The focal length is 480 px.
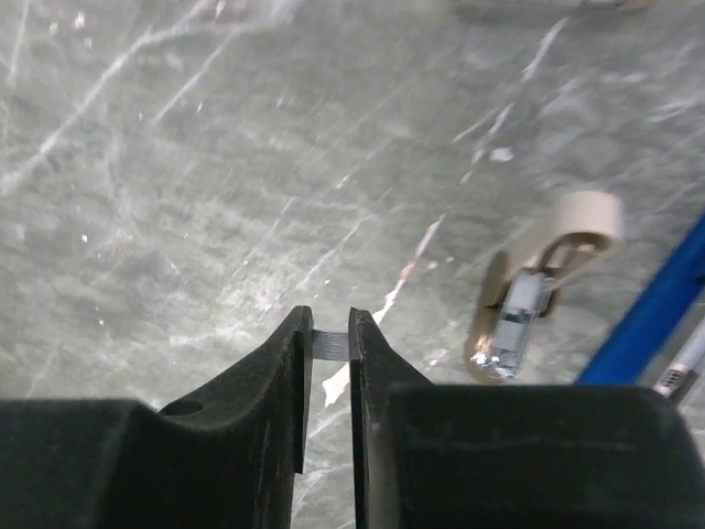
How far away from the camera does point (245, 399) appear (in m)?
0.080

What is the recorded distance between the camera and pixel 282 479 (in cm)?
8.3

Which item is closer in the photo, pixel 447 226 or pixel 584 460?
pixel 584 460

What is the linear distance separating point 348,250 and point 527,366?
10.7 cm

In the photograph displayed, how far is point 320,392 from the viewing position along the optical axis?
25.0 cm

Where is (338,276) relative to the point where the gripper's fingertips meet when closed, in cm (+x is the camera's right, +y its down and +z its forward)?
(-0.1, -1.2, 8.8)

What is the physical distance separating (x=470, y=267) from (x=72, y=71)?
0.212 metres

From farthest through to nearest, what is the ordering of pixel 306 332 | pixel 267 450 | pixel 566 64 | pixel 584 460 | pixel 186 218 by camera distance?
pixel 186 218 > pixel 566 64 > pixel 306 332 > pixel 267 450 > pixel 584 460

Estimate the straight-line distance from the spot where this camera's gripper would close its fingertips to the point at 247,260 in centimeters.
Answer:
10.2

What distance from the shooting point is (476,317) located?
0.772 ft

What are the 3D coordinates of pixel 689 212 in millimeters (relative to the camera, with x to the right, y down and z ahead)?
(157, -24, 221)

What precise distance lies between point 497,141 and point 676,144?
81 millimetres

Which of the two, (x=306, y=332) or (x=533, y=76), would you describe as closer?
(x=306, y=332)

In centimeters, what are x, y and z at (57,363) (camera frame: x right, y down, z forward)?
(-15.9, 5.3, 25.5)

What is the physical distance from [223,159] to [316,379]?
0.120 meters

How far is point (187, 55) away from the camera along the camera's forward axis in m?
0.220

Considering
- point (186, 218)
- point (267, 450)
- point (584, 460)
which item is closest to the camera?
point (584, 460)

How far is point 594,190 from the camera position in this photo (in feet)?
0.727

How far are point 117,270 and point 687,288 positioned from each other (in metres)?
0.274

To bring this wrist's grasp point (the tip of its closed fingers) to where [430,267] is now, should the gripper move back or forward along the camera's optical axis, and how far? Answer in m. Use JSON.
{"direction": "forward", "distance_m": 0.084}

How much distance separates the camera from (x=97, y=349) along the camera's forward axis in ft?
0.828

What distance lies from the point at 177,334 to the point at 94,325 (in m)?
0.045

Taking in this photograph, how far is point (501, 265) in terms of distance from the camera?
0.710 ft

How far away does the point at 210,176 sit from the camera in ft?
0.757

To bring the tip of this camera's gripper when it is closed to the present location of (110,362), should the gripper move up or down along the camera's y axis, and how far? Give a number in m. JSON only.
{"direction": "down", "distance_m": 0.034}

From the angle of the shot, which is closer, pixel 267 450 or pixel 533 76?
pixel 267 450

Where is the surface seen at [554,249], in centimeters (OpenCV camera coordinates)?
(7.4, -0.5, 17.5)
